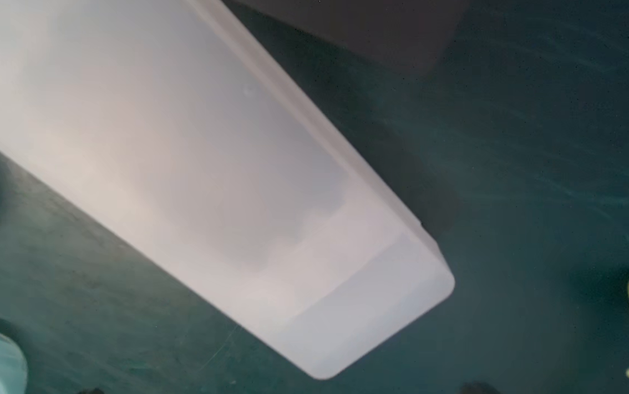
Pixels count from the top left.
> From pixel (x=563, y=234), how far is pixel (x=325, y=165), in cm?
Looks like 11.2 cm.
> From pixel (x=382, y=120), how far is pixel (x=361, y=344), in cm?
Looks like 7.9 cm.
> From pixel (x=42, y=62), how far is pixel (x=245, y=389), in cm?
Looks like 15.9 cm.
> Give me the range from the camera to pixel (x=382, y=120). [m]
0.133 m from the camera.
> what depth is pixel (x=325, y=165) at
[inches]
4.6 in or so.
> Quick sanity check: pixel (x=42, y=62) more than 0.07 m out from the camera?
Yes.
